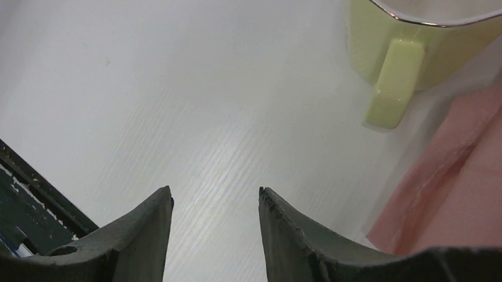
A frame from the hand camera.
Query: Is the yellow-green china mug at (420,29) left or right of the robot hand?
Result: For the yellow-green china mug at (420,29), it's right.
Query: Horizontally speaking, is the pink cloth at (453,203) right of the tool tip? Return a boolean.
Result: True
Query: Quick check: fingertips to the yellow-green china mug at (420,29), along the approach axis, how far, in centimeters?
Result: That'd be 3.7 cm.
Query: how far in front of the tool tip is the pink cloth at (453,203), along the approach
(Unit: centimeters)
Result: About 0.6 cm.
